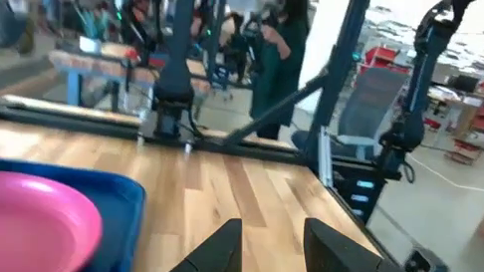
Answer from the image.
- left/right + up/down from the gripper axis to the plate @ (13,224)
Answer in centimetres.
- 28.3 cm to the left, then 12.2 cm down
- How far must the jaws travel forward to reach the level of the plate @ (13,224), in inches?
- ~9.2 in
